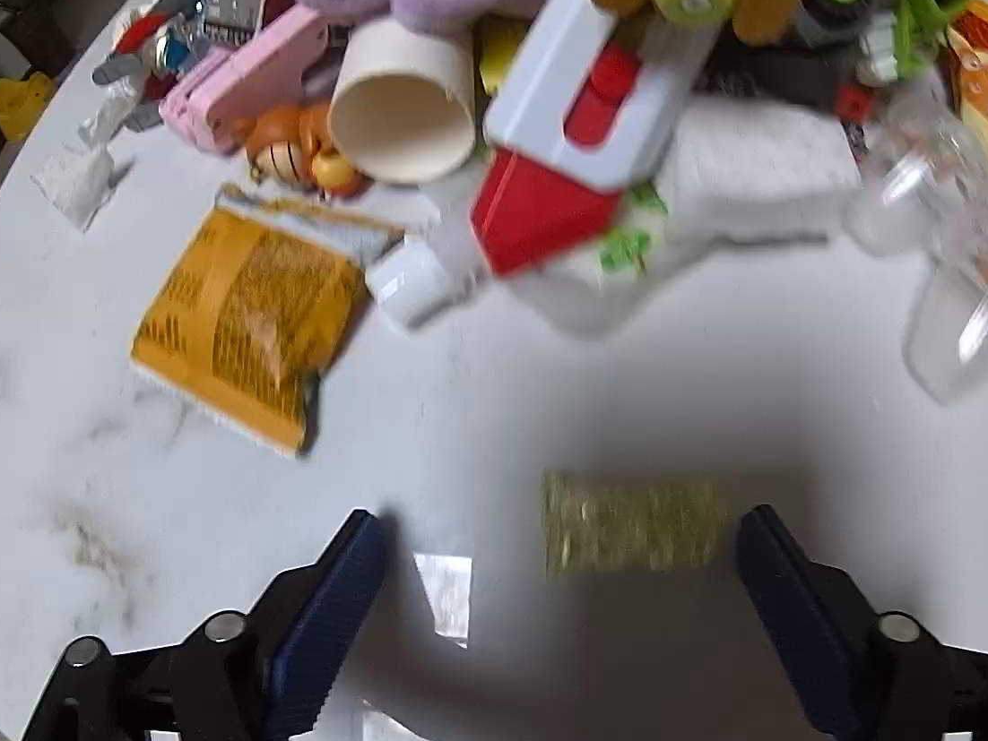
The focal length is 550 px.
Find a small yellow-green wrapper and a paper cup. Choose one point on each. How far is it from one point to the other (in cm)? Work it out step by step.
Small yellow-green wrapper: pixel (633, 522), depth ≈ 12.0 cm
Paper cup: pixel (404, 106), depth ≈ 12.4 cm
Offset across the image ≈ 11.6 cm
Depth offset = 12.4 − 12.0 = 0.4 cm
Distance = √(offset across the image² + depth offset²) = √(11.6² + 0.4²) = 11.6 cm
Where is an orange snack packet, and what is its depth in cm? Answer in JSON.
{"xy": [252, 325], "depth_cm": 11.8}
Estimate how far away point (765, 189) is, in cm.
11.9
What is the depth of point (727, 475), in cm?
12.4
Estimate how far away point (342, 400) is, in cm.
13.0
